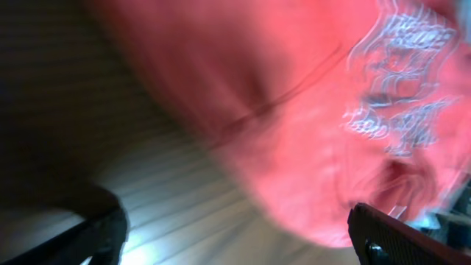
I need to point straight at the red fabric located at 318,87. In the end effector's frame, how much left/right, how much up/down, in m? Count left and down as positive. (-0.057, -0.028)
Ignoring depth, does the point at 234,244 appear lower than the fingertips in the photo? yes
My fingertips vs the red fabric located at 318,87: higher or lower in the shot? lower
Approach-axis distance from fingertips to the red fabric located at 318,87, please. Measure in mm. 93
